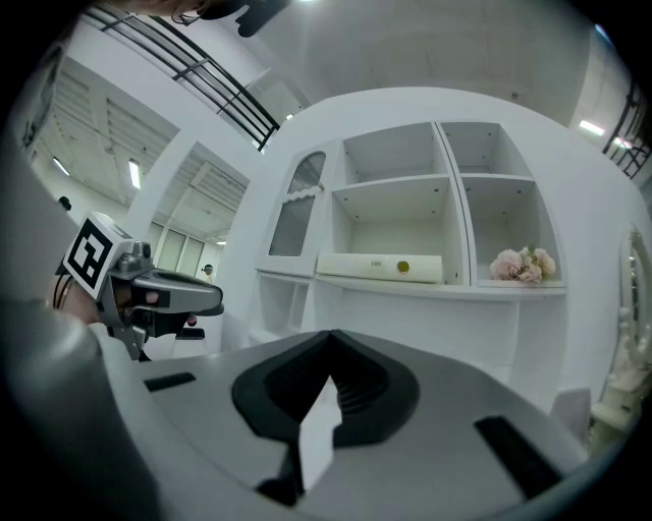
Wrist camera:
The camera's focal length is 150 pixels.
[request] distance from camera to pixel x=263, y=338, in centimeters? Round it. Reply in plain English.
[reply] The depth of pixel x=263, y=338 is 51 cm.
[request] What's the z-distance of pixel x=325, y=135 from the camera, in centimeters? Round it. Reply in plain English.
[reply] Pixel x=325, y=135 is at a depth of 116 cm.
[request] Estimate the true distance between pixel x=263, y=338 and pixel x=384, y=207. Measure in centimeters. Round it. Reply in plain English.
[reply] The straight-line distance between pixel x=263, y=338 and pixel x=384, y=207 is 67 cm.
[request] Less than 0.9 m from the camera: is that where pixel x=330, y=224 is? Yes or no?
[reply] Yes
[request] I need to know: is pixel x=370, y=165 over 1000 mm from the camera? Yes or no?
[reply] No
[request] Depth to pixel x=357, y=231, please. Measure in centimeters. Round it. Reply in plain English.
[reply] In this image, the depth of pixel x=357, y=231 is roughly 69 cm.
